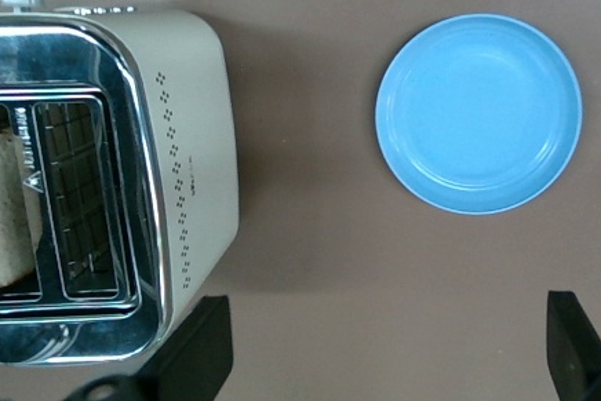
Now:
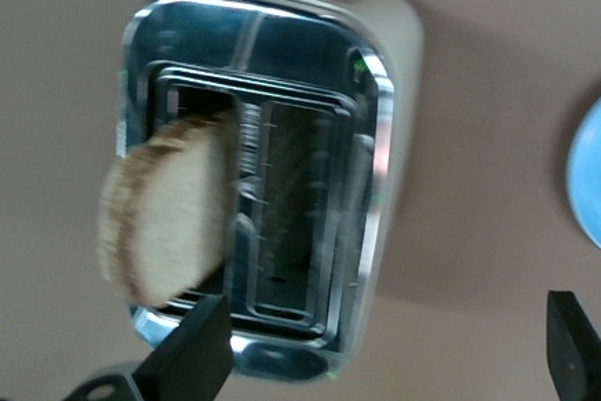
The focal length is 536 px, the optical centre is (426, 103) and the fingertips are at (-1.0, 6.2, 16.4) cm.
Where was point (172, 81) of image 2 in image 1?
out of view
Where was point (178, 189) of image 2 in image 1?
out of view
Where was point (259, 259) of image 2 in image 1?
[78, 254]
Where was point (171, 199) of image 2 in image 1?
out of view
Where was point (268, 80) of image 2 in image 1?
[28, 86]
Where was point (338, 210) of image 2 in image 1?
[120, 187]
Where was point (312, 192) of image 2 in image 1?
[99, 178]
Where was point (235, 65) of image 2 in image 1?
out of view
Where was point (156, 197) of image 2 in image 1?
out of view
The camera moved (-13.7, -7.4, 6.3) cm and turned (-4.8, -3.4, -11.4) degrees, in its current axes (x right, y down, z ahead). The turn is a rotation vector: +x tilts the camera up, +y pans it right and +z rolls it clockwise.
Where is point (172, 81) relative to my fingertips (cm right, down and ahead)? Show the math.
Same point in image 1: out of view, so can't triangulate
Depth by eye ~ 28.7 cm
Right of the camera = (x - centre x) * depth / focal length = (172 - 426) * 28.7 / 536 = -13.6 cm
Down from the camera = (y - centre y) * depth / focal length = (81 - 103) * 28.7 / 536 = -1.2 cm
From the fingertips = (right, down, depth) - fingertips = (-13.6, -1.2, 28.7) - (-1.0, 6.2, 16.4) = (-12.6, -7.4, 12.3) cm
If I closed now, would that point be between the fingertips? no
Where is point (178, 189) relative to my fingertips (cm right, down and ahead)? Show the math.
Same point in image 1: out of view, so can't triangulate
Depth by eye ~ 28.0 cm
Right of the camera = (x - centre x) * depth / focal length = (178 - 426) * 28.0 / 536 = -13.0 cm
Down from the camera = (y - centre y) * depth / focal length = (189 - 103) * 28.0 / 536 = 4.5 cm
From the fingertips = (right, down, depth) - fingertips = (-13.0, 4.5, 28.0) - (-1.0, 6.2, 16.4) = (-12.0, -1.7, 11.6) cm
If I closed now, would that point be between the fingertips? no
